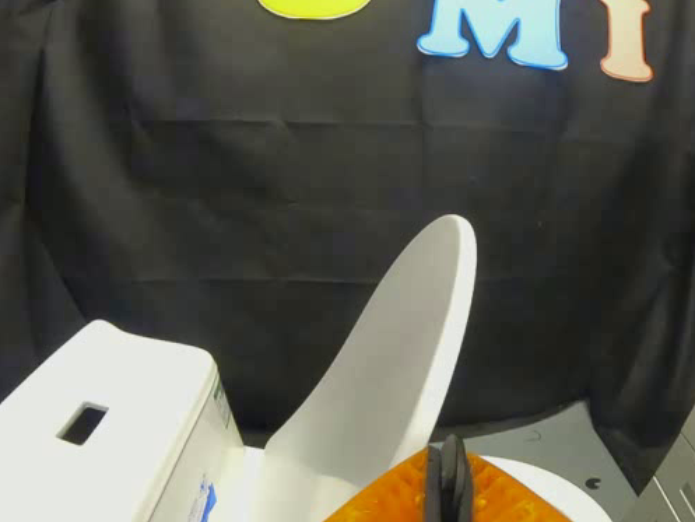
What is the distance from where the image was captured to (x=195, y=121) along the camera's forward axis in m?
0.999

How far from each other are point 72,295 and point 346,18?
3.461 ft

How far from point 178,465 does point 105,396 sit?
11.4cm

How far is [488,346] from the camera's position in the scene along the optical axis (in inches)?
47.14

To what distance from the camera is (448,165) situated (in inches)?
40.81

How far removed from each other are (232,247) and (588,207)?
91.5cm

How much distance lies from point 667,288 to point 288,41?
131.7cm

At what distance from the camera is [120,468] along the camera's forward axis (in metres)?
0.312

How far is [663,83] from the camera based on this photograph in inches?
38.83

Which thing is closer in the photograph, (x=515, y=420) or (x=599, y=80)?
(x=599, y=80)

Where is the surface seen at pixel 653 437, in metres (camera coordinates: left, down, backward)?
(-0.951, 0.674, -1.135)

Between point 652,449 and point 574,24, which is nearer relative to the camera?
point 574,24

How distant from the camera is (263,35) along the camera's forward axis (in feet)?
3.138

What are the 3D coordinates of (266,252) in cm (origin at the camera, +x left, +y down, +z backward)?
(19.6, -2.3, -108.7)

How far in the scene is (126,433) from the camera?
35.7cm

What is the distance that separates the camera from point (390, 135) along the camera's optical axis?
40.05 inches

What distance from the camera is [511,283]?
1134 mm

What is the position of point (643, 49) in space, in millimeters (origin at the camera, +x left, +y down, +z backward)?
(-786, -700, -956)

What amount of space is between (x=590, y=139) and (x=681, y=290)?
59.4 cm

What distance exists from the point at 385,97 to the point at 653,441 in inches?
56.29

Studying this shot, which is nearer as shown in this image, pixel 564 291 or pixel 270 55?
pixel 270 55
